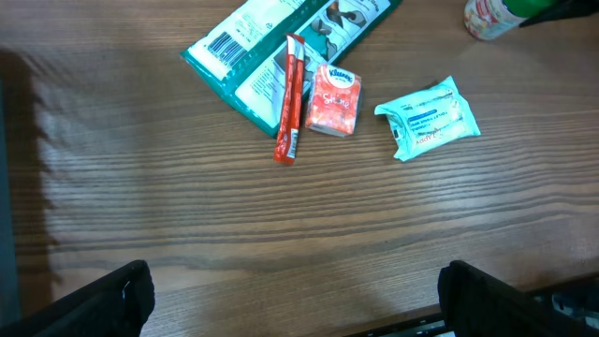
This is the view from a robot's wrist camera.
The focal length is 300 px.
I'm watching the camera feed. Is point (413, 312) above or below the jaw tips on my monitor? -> below
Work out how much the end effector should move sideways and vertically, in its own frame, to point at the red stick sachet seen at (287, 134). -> left by 1.4 centimetres, then down by 4.2 centimetres
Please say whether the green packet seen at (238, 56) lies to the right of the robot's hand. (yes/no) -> no
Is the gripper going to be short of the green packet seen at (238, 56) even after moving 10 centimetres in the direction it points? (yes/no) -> yes
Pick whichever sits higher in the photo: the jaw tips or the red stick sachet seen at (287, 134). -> the red stick sachet seen at (287, 134)
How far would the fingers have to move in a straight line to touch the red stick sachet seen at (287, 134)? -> 25.5 centimetres
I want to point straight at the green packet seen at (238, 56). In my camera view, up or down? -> up
